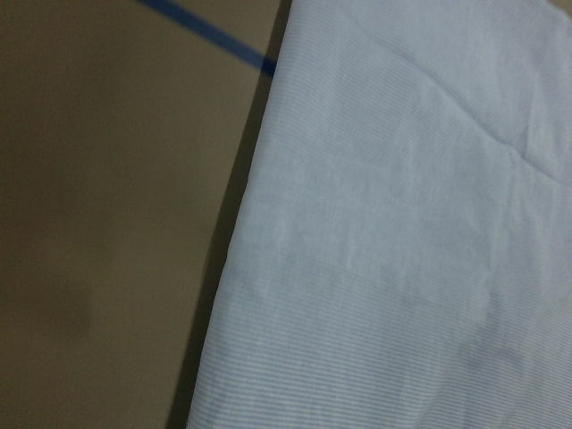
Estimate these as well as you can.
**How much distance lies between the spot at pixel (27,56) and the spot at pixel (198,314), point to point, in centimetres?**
It comes to 13.9 cm.

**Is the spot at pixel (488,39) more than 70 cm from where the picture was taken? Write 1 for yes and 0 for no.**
0

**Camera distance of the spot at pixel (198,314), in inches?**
Estimated at 8.2 in.

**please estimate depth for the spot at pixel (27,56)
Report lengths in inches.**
The spot at pixel (27,56) sits about 7.0 in away.

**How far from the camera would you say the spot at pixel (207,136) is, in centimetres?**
Roughly 21.5 cm.

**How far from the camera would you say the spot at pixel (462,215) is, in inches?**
Maybe 11.2 in.

